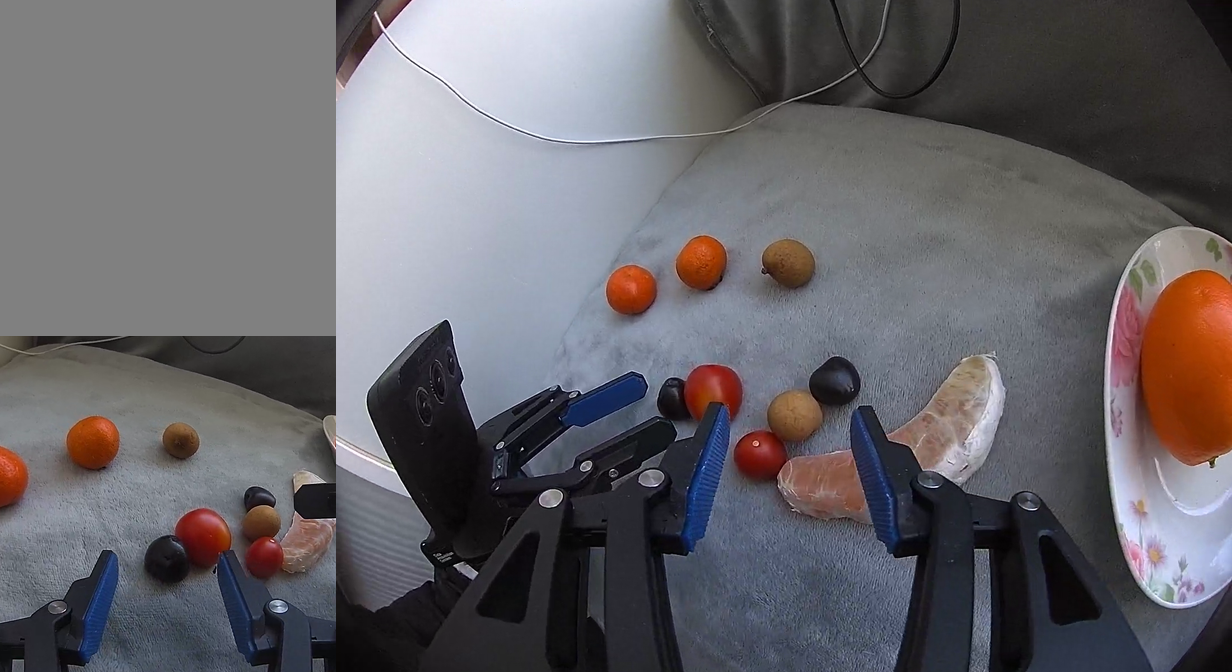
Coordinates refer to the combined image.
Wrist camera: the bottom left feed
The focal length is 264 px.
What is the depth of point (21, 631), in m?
0.065
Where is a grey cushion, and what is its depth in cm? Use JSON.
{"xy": [45, 547], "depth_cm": 12.8}
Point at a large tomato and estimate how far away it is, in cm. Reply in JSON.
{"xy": [203, 536], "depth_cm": 13.9}
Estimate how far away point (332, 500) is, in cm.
11.9
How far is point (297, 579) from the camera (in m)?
0.157
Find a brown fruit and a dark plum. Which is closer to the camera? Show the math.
Brown fruit: pixel (181, 440), depth ≈ 19.3 cm
Dark plum: pixel (167, 564), depth ≈ 12.8 cm
Compare the depths: 12.8 < 19.3
Closer: dark plum
